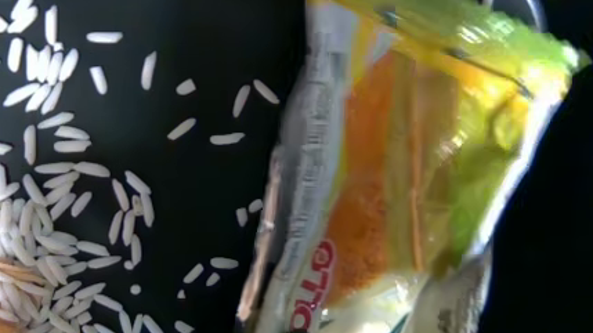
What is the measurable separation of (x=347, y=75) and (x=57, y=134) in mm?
58

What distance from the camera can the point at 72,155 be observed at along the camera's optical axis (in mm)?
85

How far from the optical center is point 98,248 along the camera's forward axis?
0.290 feet

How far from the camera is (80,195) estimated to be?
86 millimetres

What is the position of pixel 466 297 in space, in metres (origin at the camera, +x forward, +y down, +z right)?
(0.100, 0.029, 0.036)

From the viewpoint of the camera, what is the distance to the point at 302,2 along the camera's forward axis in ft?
0.312

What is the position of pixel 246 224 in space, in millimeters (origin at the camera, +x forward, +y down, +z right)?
(96, 13, -11)

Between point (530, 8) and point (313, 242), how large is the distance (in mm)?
72

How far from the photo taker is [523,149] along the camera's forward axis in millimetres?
94

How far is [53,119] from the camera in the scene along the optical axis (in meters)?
0.084

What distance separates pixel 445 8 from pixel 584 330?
6.7 cm

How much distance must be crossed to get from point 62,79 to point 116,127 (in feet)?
0.045

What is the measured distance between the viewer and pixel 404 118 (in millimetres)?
94

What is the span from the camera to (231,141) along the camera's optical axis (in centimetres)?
9.4

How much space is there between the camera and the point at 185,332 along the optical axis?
9.5cm

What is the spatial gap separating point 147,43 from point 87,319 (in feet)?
0.193

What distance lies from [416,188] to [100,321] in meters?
0.073

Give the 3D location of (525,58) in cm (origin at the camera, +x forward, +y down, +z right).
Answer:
(9.0, -2.0, 4.2)
